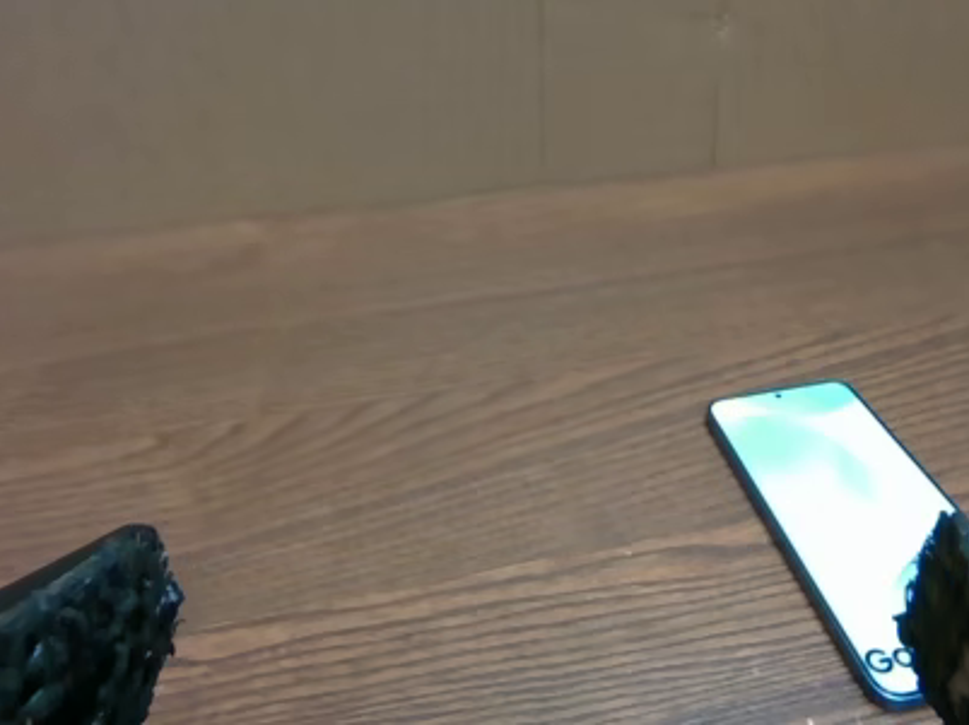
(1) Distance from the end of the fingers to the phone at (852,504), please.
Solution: 257 millimeters from the fingertips.
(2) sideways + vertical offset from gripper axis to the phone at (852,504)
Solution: Go 120 millimeters to the right and 144 millimeters down.
